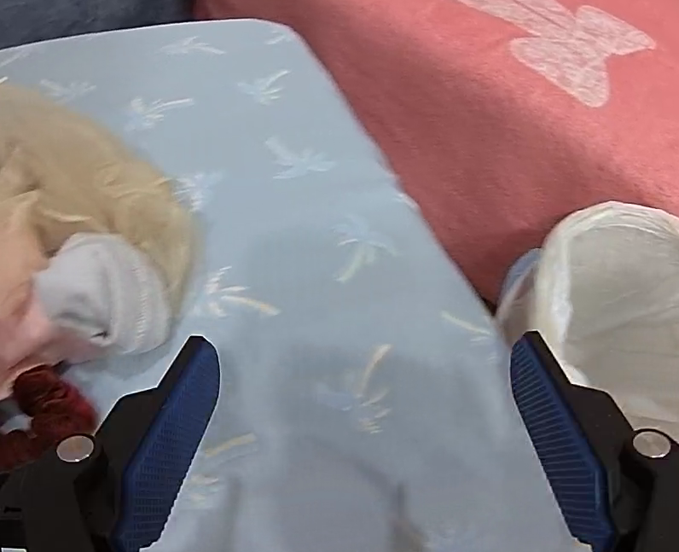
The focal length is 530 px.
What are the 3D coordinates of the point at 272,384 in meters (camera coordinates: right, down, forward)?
(-0.034, 0.056, 0.265)

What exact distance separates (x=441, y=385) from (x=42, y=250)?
0.706ft

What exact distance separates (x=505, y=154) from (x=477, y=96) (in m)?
0.057

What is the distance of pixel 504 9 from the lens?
48.3 cm

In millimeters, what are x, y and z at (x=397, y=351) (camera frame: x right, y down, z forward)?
(32, 42, 287)

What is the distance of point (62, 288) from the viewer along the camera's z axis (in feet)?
0.667

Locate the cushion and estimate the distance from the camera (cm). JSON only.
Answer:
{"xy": [269, 244], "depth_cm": 31.6}

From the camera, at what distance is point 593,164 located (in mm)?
390

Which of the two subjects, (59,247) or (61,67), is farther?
(61,67)

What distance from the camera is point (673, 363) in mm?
415

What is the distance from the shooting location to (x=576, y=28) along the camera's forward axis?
1.637 feet

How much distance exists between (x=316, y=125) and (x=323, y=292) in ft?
0.491

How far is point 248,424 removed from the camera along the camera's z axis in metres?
0.250

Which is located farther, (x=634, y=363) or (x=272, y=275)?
(x=634, y=363)

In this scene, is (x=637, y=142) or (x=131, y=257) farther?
(x=637, y=142)

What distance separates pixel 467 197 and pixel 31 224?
384 mm

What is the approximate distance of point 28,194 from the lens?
215 millimetres

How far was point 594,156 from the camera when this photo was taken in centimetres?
38.7
